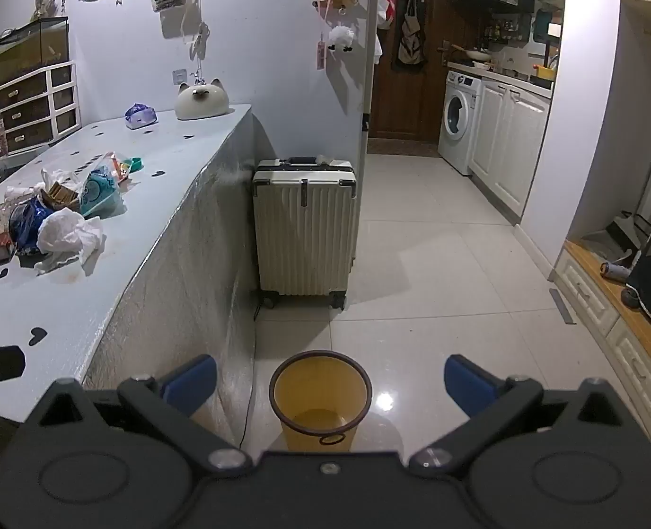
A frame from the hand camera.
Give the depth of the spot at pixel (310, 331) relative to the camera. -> around 1309 mm
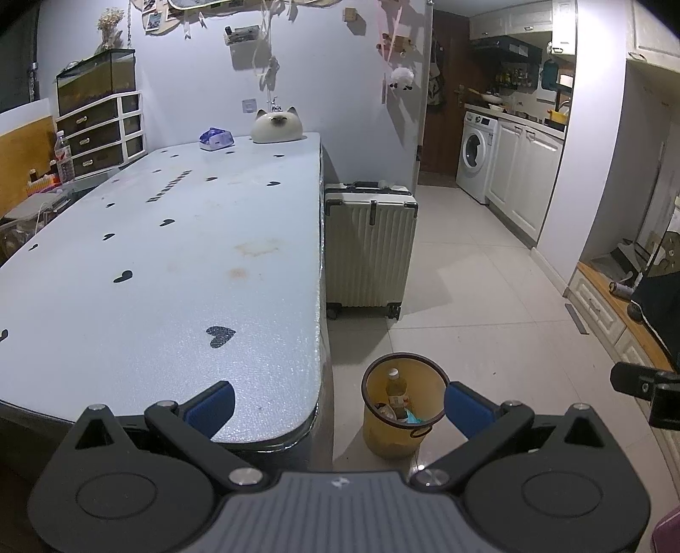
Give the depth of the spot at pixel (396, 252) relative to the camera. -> around 1208 mm
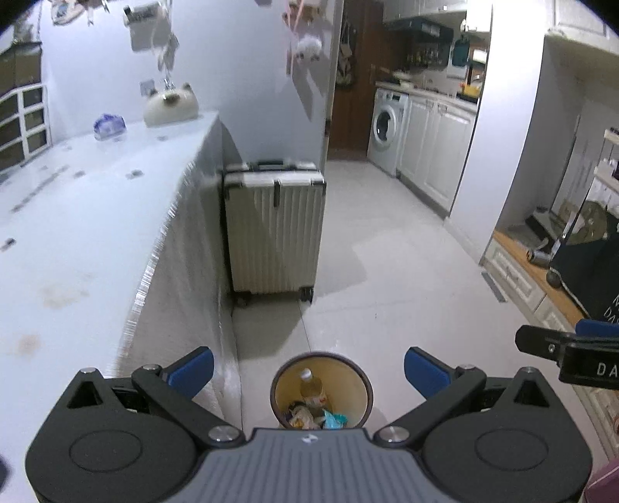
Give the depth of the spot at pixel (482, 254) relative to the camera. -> around 1549 mm
